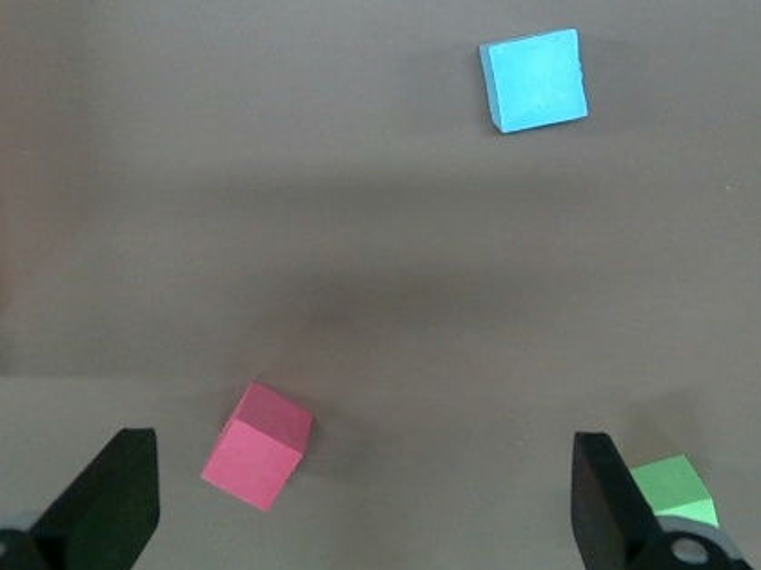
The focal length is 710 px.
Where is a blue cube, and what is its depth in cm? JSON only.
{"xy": [534, 80], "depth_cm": 47.4}
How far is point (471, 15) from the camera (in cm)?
52.3
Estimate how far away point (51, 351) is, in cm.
57.5
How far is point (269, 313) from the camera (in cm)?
57.0
